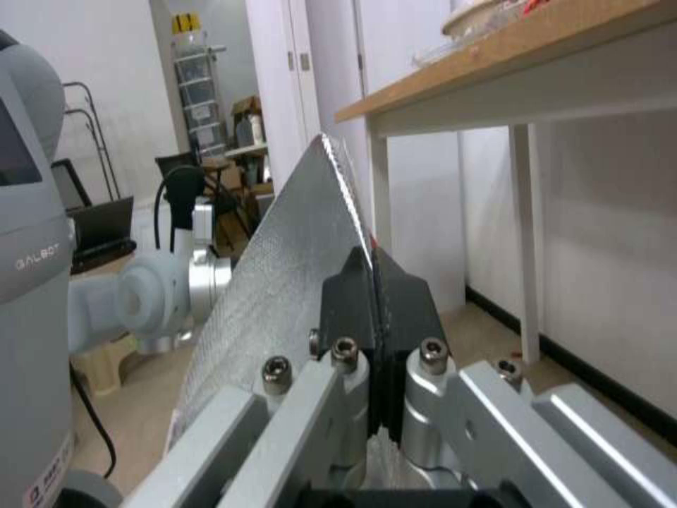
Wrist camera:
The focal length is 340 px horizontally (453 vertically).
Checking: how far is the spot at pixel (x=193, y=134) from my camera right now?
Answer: 3.39 m.
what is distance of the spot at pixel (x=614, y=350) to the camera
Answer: 0.94 m.
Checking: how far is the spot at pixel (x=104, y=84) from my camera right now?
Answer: 2.66 m.
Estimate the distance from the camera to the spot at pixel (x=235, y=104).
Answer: 4.01 m.
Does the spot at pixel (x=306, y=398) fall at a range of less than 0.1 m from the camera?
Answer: Yes.
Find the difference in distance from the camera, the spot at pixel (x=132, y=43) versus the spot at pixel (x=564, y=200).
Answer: 1.67 m.
